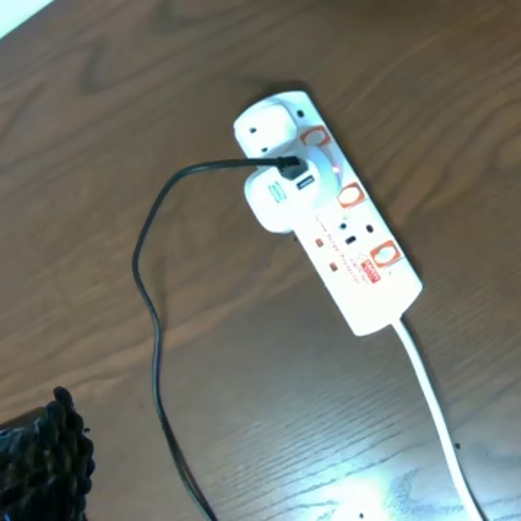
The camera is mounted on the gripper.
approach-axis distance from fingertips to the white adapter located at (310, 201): 26 centimetres.
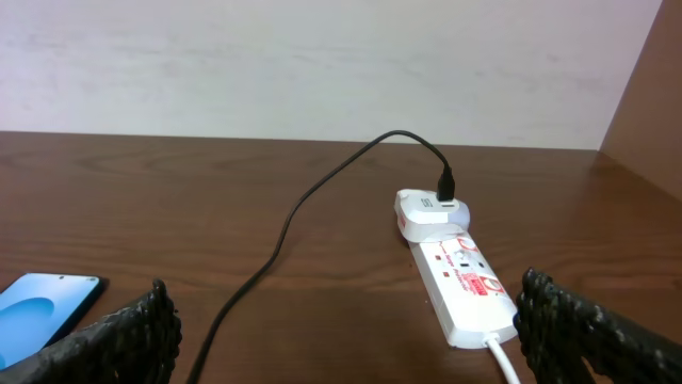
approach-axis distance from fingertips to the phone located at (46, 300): 15 centimetres.
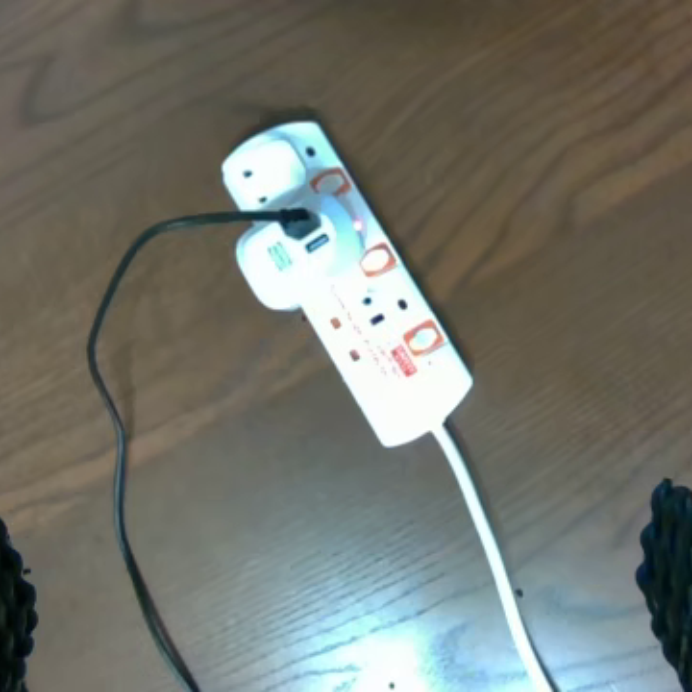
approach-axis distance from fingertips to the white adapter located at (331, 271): 26 centimetres.
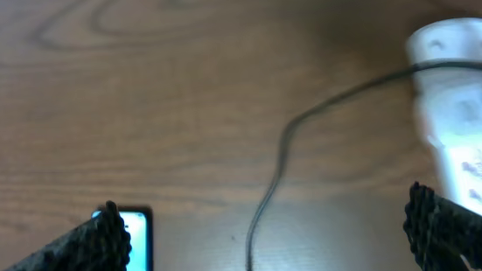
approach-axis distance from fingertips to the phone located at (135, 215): 17 centimetres.
